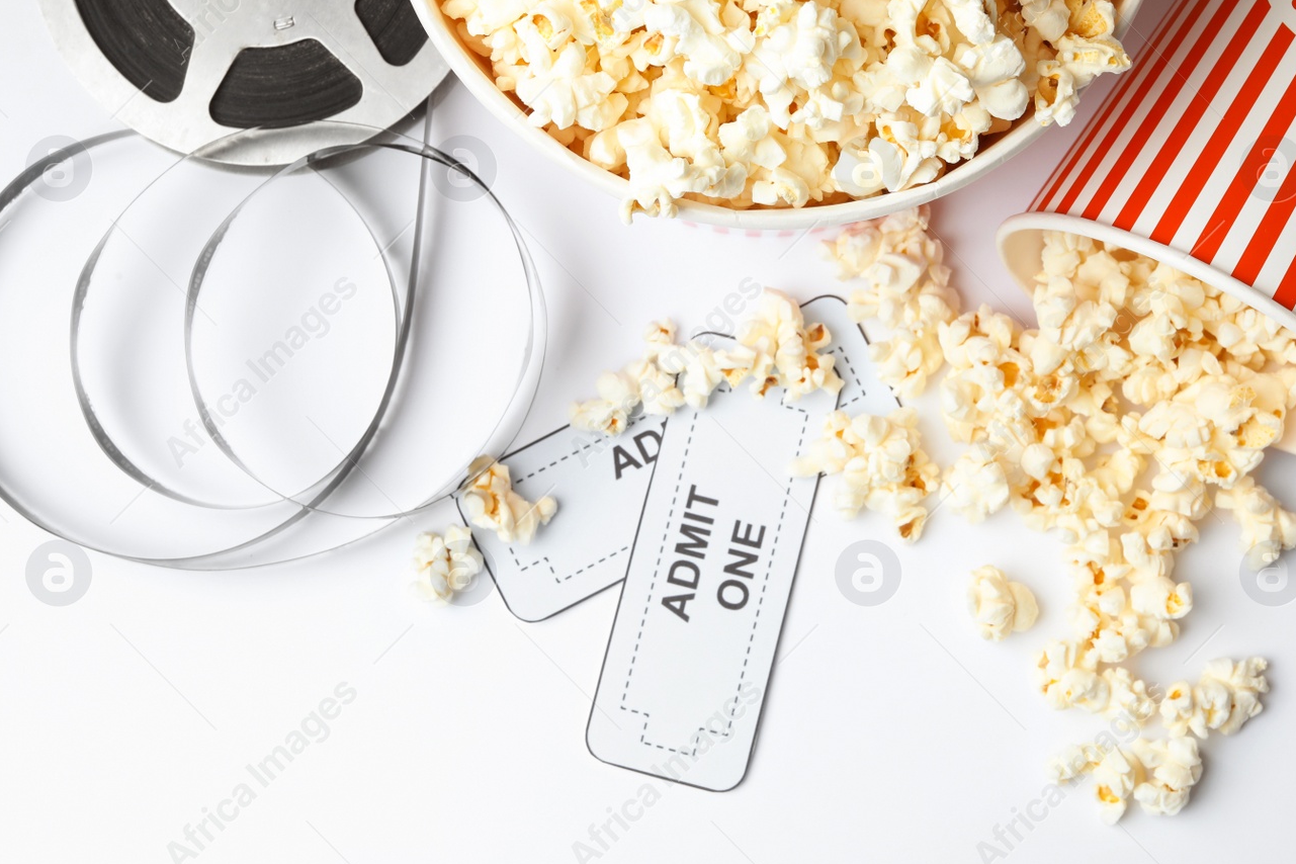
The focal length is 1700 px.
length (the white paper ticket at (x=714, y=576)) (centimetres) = 14.8
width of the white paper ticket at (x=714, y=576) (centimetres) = 4.8
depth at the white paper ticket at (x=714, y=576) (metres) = 0.503
